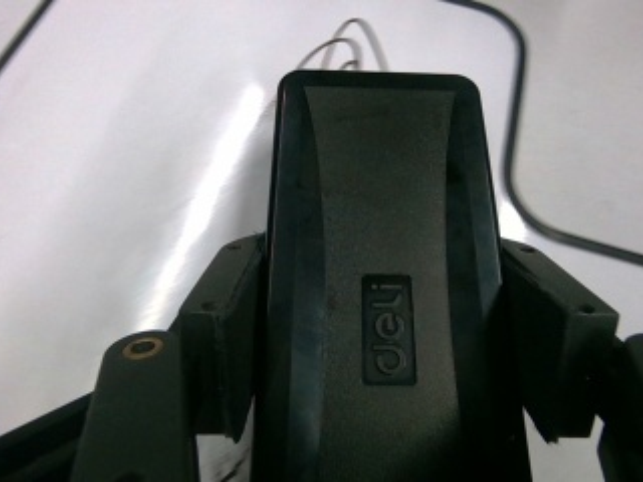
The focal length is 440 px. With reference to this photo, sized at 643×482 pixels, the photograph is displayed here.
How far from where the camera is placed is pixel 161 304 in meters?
0.116

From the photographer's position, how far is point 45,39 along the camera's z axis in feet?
0.493

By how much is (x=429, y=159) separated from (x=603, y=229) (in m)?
0.075

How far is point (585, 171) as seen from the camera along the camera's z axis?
5.34 inches

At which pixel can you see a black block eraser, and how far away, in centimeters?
(378, 262), 8.1 centimeters

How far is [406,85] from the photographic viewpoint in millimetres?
96

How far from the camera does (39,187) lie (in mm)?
129

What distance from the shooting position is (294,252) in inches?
3.24

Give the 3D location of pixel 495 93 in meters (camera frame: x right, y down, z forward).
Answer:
(0.058, -0.049, 0.143)

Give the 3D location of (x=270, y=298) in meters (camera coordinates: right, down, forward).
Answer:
(-0.009, 0.010, 0.079)

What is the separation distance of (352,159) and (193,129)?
0.223 ft

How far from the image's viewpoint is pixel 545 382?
0.221 ft

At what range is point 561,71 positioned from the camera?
15.2 centimetres

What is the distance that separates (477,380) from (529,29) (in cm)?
14.4

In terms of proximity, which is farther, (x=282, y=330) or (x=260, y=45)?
(x=260, y=45)

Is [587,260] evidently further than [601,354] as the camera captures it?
Yes

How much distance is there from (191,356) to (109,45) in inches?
5.10

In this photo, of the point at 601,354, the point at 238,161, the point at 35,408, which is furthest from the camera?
the point at 238,161
